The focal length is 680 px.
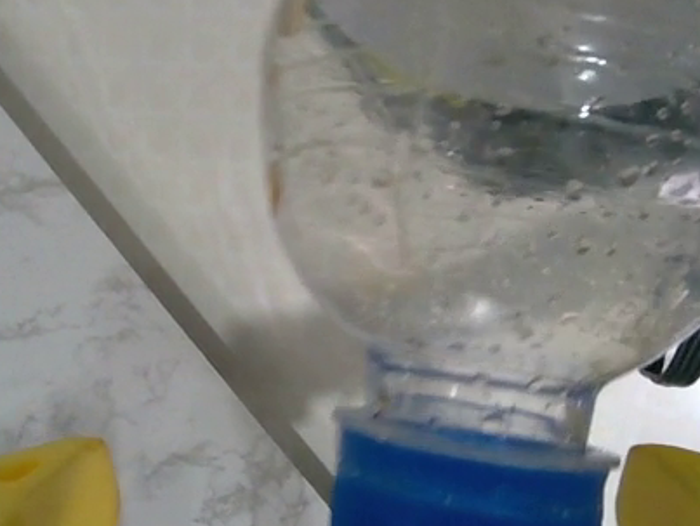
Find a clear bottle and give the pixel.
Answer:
[520,183]

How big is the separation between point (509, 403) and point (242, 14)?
0.636 meters

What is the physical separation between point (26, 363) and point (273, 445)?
0.867 ft

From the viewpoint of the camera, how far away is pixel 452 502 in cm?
7.3

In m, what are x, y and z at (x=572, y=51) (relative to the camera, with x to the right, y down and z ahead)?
(0.022, -0.021, 0.068)

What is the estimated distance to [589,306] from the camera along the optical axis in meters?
0.073

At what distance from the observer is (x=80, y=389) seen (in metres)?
0.575

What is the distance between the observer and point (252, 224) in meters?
0.716

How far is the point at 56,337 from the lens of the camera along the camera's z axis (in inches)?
23.13

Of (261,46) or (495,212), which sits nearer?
(495,212)

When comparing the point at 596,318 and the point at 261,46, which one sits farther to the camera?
the point at 261,46

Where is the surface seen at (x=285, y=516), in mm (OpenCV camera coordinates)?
(-63, 248, 664)

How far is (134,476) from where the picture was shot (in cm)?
56.6

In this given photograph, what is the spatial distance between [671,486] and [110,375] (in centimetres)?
58.9

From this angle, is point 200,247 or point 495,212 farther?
point 200,247

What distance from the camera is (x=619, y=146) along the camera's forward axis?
7.0 centimetres

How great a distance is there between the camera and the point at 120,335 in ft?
2.104

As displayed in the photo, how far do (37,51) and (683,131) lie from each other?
31.25 inches
